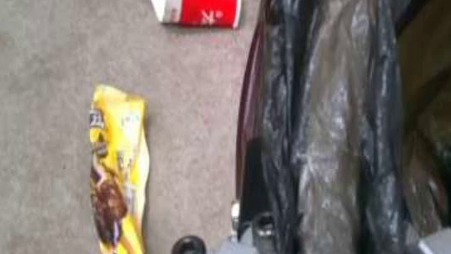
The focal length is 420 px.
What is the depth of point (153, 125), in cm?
53.2
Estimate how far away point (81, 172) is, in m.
0.487
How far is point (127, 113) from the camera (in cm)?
50.1
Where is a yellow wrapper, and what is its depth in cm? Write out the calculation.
Location: (118, 177)
Edge pixels: (91, 193), (144, 193)
Apparent span = 144 - 91 = 53 px
Actual span: about 5.8 cm
Depth = focal length * actual span / apparent span = 420 * 5.8 / 53 = 46.0 cm
